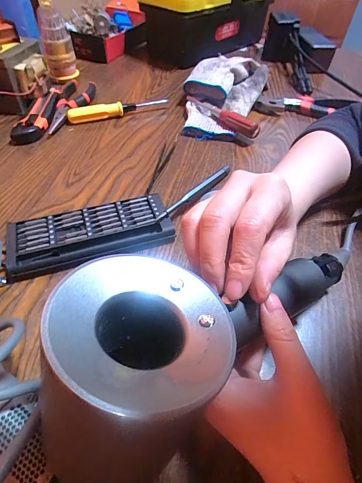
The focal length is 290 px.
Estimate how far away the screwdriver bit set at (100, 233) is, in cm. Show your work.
Opposite edges: (5, 255), (170, 219)
Physical span ~ 17.1 cm
Span in pixels = sqrt((170 - 5)**2 + (255 - 219)**2) = 169 px
Distance = focal length * physical span / span in pixels = 290 * 17.1 / 169 = 29.3 cm
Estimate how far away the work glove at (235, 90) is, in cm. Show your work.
Opposite edges: (183, 85), (266, 85)
Physical span ~ 13.4 cm
Span in pixels = 266 - 183 = 83 px
Distance = focal length * physical span / span in pixels = 290 * 13.4 / 83 = 46.8 cm
